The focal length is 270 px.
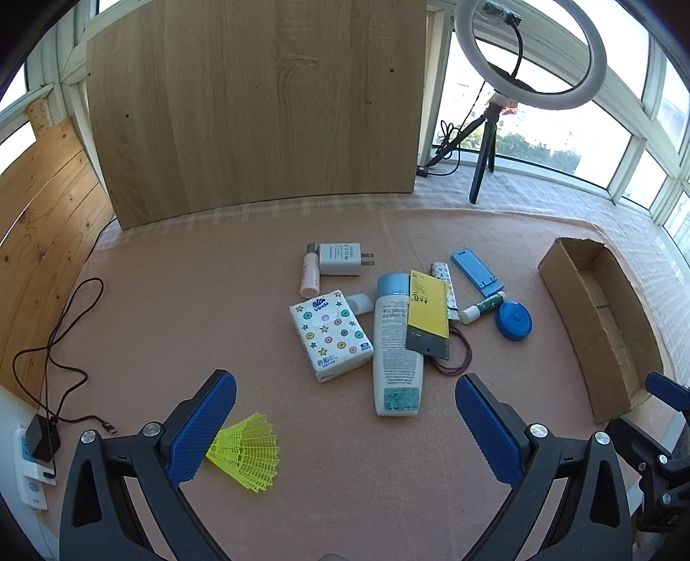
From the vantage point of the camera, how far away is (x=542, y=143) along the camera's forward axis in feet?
1.603

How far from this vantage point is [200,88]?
24.6 centimetres

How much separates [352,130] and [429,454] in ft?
1.340

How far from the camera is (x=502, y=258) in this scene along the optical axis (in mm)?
335

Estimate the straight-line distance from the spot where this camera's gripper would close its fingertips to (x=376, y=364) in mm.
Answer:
104

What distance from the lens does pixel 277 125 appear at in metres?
0.314

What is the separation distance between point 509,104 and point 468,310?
0.378 metres

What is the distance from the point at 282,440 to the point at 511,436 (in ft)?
0.633

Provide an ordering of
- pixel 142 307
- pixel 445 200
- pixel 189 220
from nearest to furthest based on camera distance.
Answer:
pixel 142 307
pixel 189 220
pixel 445 200

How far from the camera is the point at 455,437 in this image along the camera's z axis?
0.665ft

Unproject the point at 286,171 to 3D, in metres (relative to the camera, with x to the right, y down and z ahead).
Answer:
(-0.092, -0.187, 0.366)

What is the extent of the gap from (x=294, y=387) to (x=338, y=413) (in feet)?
0.154

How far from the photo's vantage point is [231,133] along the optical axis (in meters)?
0.308

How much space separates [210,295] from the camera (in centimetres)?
28.5

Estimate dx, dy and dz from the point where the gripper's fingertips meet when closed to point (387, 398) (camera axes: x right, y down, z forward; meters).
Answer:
(0.034, 0.051, 0.078)

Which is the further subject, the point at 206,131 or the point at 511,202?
the point at 511,202

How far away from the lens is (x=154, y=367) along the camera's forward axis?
0.228 metres

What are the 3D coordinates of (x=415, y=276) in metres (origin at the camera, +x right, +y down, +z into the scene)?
(0.073, -0.019, 0.274)

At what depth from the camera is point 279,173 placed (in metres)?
0.367

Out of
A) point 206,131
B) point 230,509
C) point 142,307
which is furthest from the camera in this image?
point 206,131

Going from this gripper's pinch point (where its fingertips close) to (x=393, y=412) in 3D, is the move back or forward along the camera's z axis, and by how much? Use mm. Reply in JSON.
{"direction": "forward", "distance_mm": 74}

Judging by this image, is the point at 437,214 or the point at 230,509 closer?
the point at 230,509

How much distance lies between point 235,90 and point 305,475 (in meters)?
0.457

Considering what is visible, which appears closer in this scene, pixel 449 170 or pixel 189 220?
pixel 189 220

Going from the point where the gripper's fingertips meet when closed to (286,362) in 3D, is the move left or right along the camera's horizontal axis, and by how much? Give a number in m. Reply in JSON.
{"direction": "left", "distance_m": 0.057}

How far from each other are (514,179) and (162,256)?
2.420ft

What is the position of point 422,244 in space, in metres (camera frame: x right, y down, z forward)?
(0.101, -0.066, 0.342)
